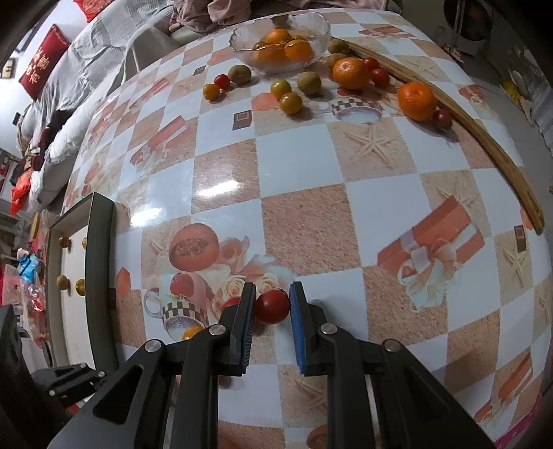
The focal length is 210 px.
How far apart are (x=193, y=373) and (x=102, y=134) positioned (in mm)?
484

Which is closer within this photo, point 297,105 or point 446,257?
point 446,257

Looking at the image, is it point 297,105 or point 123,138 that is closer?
point 297,105

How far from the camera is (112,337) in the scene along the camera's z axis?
6.97 inches

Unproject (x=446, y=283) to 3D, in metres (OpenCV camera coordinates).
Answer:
(0.129, 0.035, 0.114)

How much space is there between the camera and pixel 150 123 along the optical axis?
0.793ft

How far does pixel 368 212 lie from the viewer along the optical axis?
0.466 feet

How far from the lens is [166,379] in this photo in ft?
0.200

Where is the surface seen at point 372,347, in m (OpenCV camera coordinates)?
(0.041, 0.046, 0.071)

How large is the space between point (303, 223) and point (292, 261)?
29mm

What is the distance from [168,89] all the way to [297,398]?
428 millimetres

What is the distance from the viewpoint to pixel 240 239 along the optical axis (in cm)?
16.3

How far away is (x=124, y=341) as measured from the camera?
17.3 cm

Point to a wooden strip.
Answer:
[484,135]

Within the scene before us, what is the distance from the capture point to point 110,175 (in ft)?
0.794

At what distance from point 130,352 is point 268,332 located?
16.5 centimetres

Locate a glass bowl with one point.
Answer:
(321,24)

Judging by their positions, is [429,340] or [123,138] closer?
[429,340]

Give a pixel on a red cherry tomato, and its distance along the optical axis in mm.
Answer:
(271, 307), 115 mm

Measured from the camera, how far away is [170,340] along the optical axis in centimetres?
15.9
